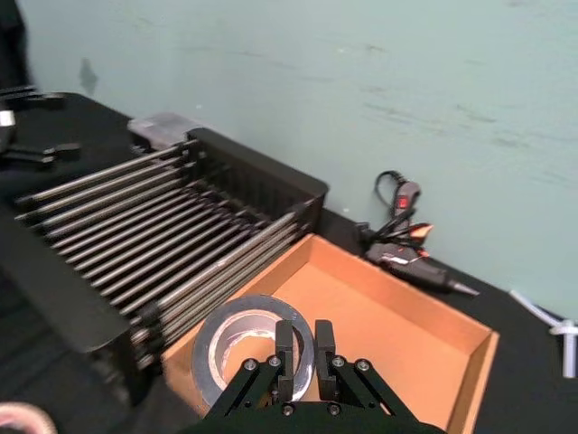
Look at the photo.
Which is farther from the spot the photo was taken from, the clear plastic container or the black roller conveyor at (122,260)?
The clear plastic container.

